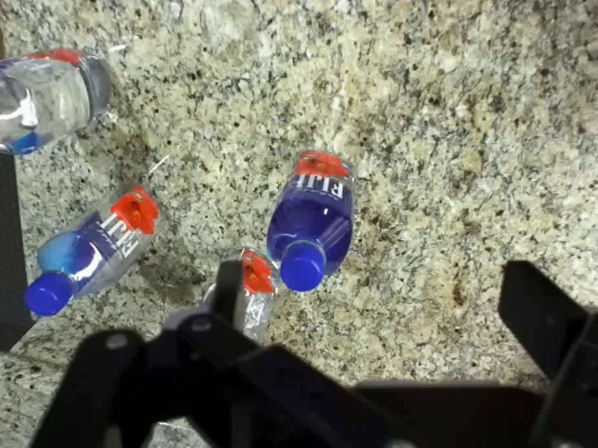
Input: How far into the scene is the similar bottle at x=89, y=255, counting from the camera, in meters?
Output: I'd estimate 0.41 m.
Input: Say which is nearer to the lens: the speckled-granite ledge at x=502, y=107 or the blue-capped bottle at x=311, y=222.
Output: Looks like the blue-capped bottle.
Input: How far should the jaws open to grab the similar bottle at x=89, y=255, in meters?
Output: I'd estimate 0.07 m.
